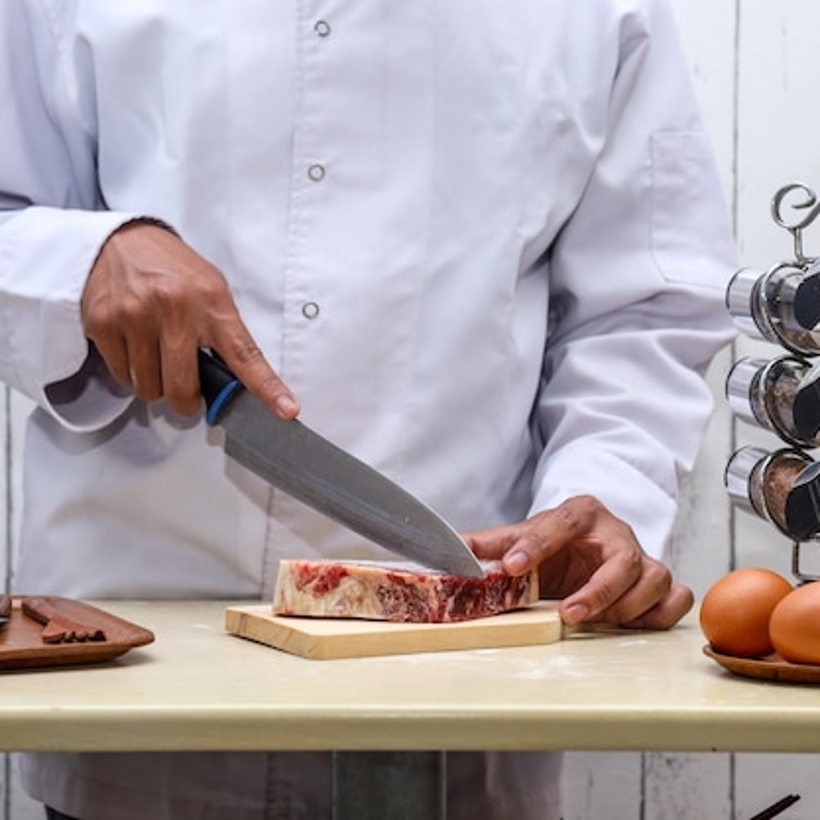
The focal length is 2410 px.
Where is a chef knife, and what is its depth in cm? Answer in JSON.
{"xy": [329, 476], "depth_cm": 136.2}
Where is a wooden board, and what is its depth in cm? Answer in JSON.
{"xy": [390, 634], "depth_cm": 126.0}
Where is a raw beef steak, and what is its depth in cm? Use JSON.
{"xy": [396, 590], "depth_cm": 130.0}
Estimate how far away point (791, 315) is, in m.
1.305
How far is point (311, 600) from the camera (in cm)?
129.9
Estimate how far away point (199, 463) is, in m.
1.513
